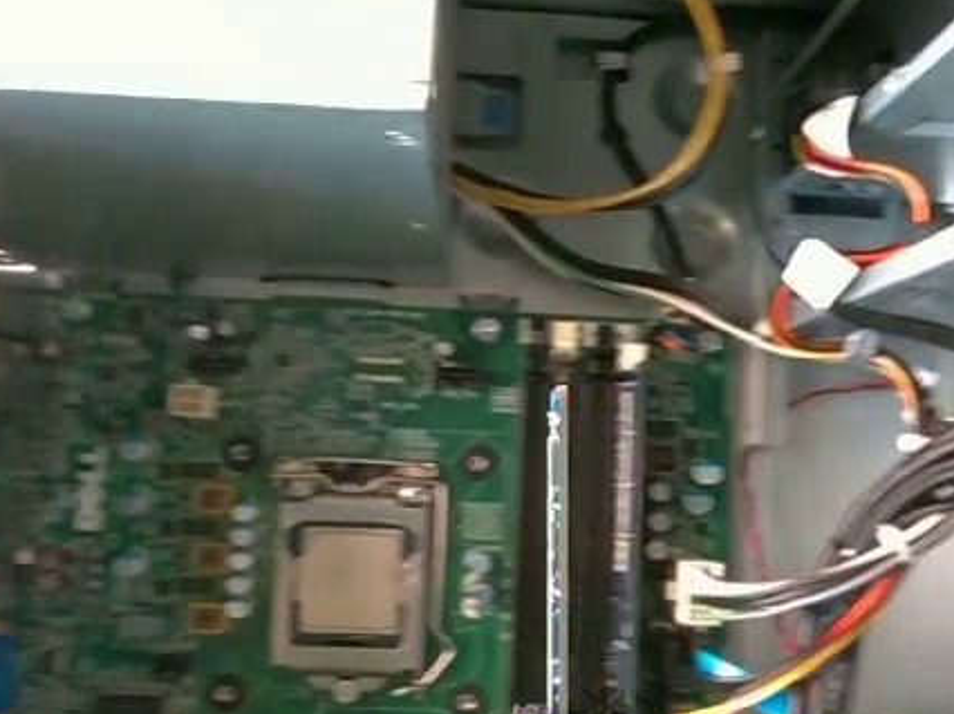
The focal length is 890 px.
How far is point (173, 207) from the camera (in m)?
0.216
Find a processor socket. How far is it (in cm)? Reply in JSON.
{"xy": [359, 585], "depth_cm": 27.5}
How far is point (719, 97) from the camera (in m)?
0.236
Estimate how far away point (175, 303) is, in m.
0.287
